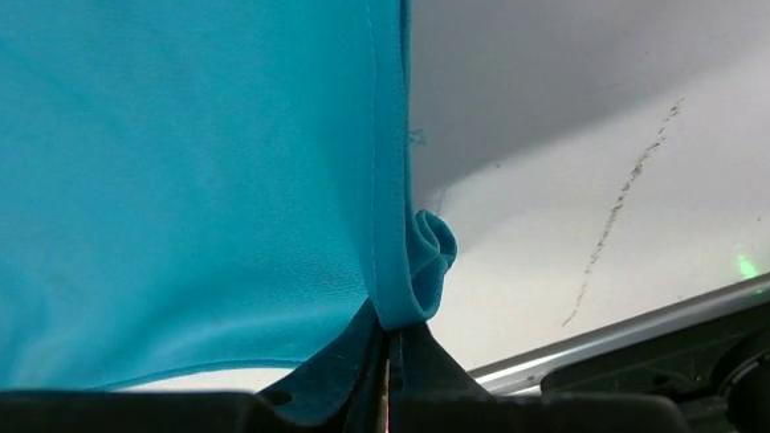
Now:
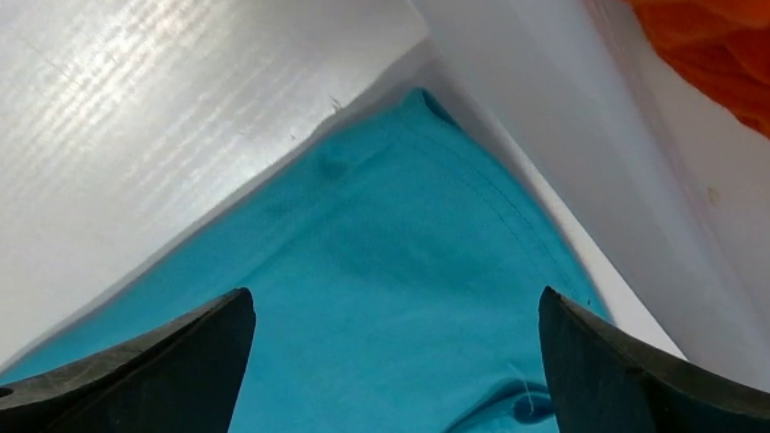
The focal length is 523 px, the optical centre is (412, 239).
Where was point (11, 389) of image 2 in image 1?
on the gripper
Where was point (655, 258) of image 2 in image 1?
out of view
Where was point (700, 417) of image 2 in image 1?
on the gripper
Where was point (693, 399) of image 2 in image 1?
on the gripper
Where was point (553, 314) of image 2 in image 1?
on the gripper
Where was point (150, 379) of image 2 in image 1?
on the gripper
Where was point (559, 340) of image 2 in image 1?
on the gripper
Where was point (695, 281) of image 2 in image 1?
out of view
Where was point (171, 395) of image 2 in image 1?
on the gripper
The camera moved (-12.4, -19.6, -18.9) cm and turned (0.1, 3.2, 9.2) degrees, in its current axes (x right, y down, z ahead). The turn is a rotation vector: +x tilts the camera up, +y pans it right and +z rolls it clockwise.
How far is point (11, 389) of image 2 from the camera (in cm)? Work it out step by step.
Match in image 1: it moves with the camera, so can't triangulate
Estimated depth: about 8.0 cm
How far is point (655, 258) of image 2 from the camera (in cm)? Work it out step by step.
Match in image 1: out of view, so can't triangulate
Estimated depth: about 22.3 cm
